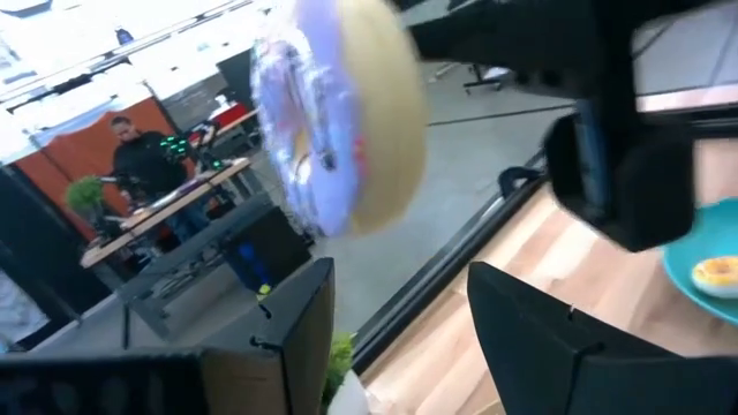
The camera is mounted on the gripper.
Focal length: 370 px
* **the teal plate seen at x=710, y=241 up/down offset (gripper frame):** 10.6 centimeters down
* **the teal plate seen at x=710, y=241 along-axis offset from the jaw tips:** 25.7 centimeters
